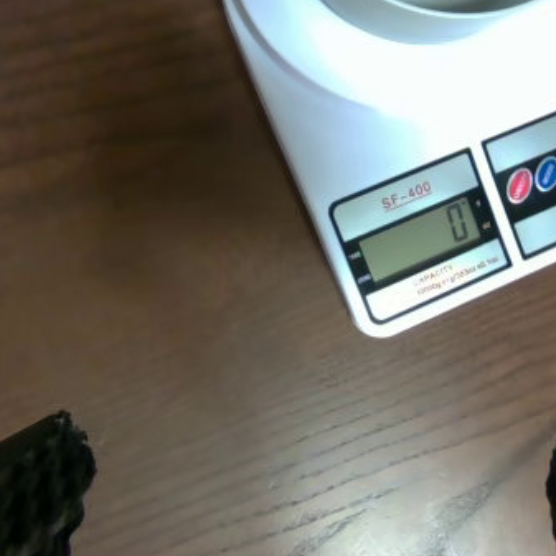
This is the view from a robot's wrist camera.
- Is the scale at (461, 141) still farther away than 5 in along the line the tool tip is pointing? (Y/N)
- Y
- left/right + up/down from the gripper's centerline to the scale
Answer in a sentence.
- You point straight at the scale after moving 2.3 in to the right and 0.7 in up.
